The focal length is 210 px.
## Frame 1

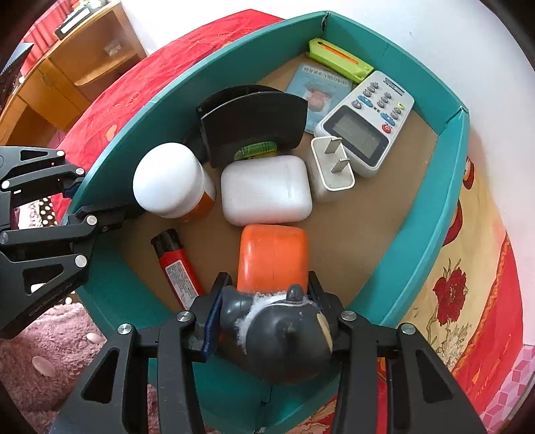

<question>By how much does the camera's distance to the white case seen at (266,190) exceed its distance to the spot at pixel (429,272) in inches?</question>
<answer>The white case seen at (266,190) sits 1.5 in further back.</answer>
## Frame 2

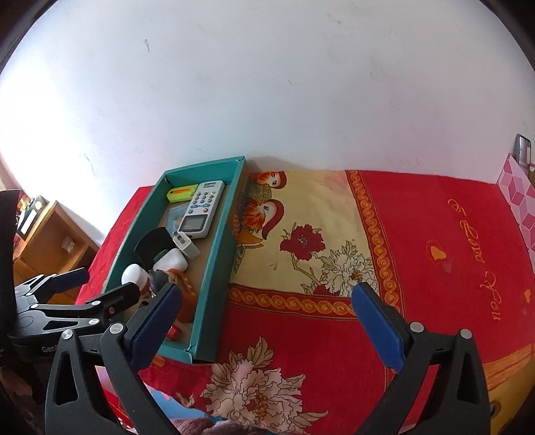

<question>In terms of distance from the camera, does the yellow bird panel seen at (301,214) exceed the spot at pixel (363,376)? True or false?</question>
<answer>true</answer>
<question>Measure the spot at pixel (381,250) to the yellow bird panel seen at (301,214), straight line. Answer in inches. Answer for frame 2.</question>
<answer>Somewhere around 5.1 in.</answer>
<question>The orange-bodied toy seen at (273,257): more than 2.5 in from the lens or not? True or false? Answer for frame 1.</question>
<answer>true</answer>
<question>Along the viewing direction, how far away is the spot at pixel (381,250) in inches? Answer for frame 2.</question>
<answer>Close to 9.6 in.</answer>
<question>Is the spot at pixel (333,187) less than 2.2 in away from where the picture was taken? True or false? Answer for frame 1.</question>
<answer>false</answer>
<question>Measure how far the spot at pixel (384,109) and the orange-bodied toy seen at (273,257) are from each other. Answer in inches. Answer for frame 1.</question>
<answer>Best guess: 6.1 in.</answer>
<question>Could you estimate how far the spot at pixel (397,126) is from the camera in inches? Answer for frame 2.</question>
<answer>Estimated at 10.3 in.</answer>
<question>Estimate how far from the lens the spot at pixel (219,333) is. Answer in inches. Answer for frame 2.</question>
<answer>The spot at pixel (219,333) sits about 8.5 in away.</answer>
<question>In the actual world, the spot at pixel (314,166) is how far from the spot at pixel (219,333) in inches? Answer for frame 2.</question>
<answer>Looks like 12.3 in.</answer>
